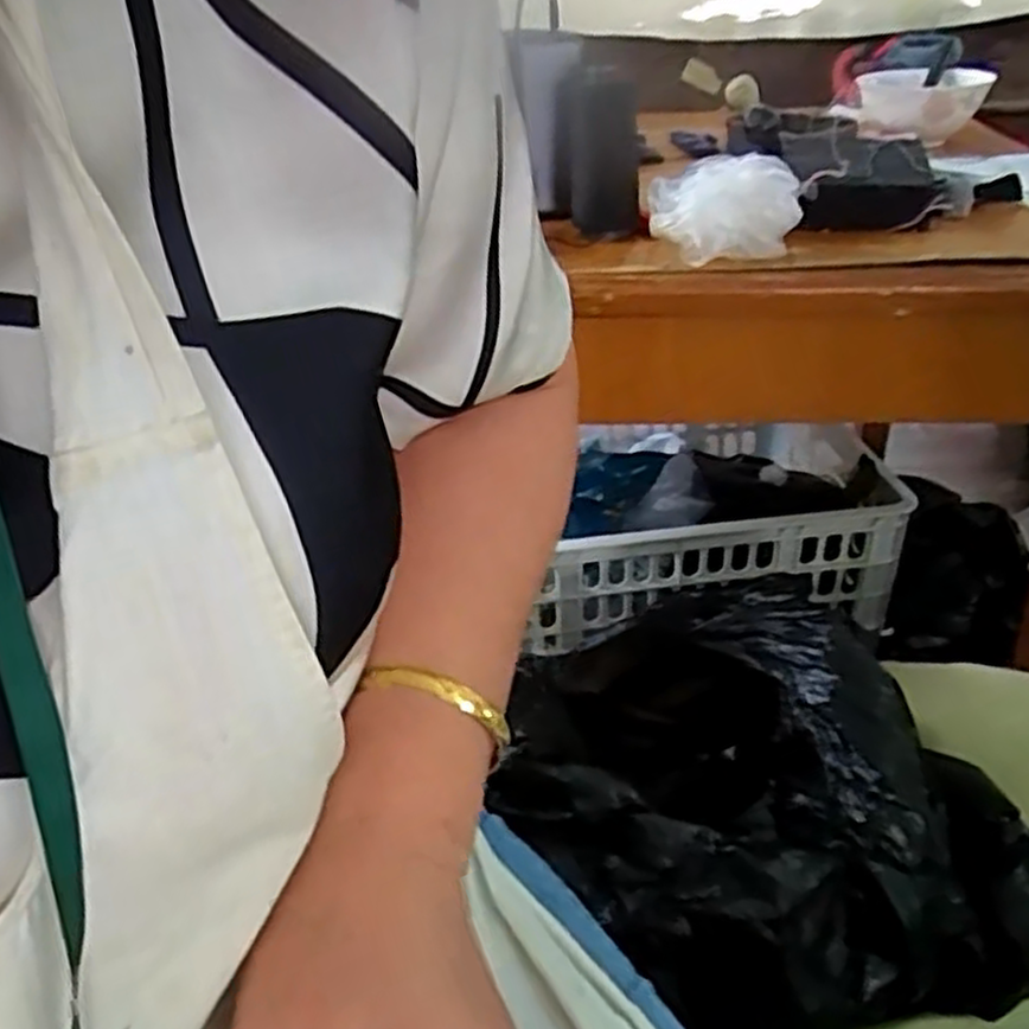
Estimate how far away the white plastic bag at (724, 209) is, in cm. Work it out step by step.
Endpoints: (647, 209), (801, 209)
Actual span ≈ 10.3 cm
Span in pixels = 801 − 647 = 154 px
Focal length ≈ 930 px
Distance from the camera = focal length × actual span / span in pixels = 930 × 10.3 / 154 = 62.2 cm
